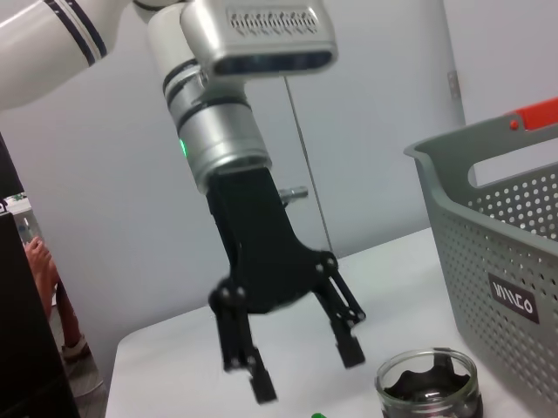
> depth from camera for the point at 100,281
In inches, please. Number only.
31.7
> Compute the depth of the point at 385,266 in camera coordinates. In inches, please. Number only.
29.6
> How far is the point at 166,375 from me, looking through this camera (inches)? Number only.
24.7
